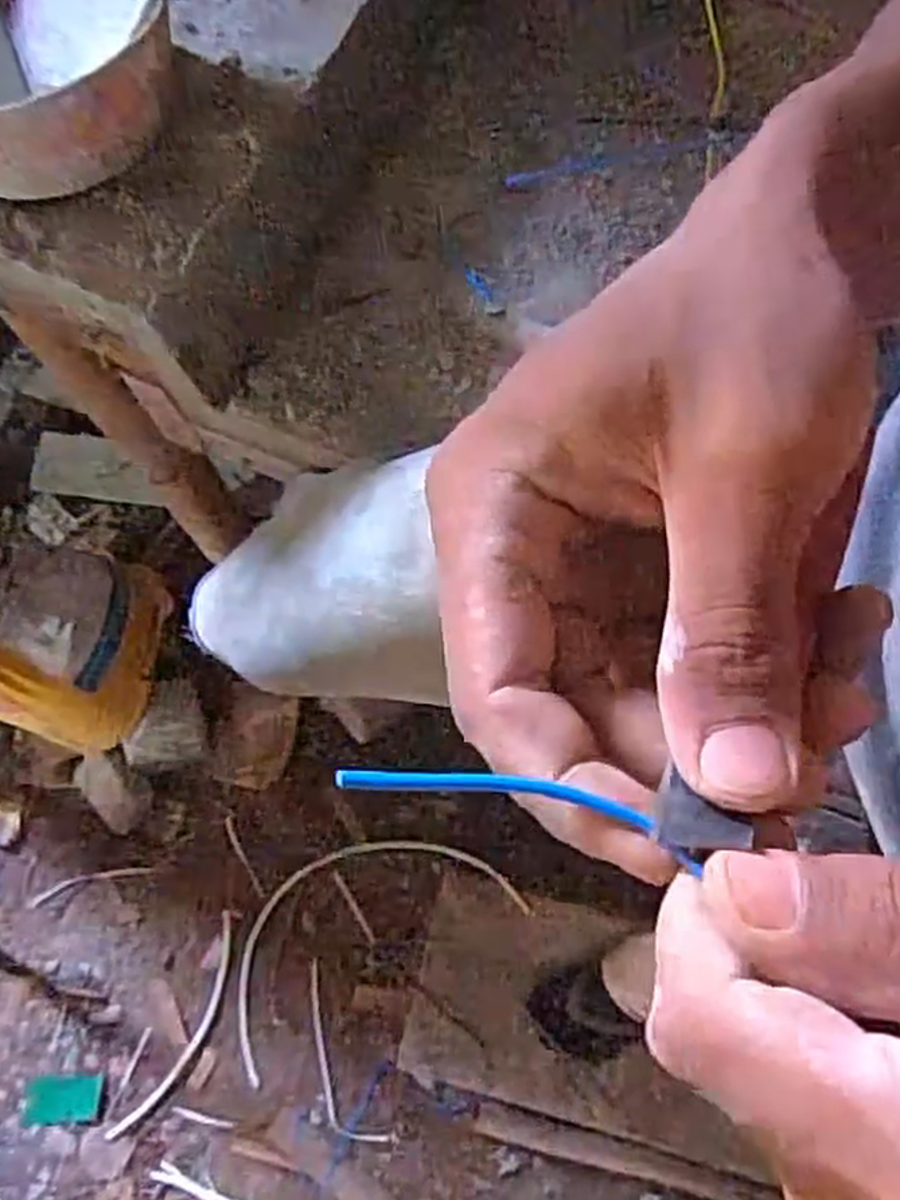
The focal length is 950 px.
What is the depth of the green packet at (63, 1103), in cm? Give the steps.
Endpoints: (23, 1100), (104, 1100)
True size ~ 10.3 cm
Apparent size = 104 - 23 = 81 px
Distance from the camera = focal length * true size / apparent size = 950 * 10.3 / 81 = 120.8 cm
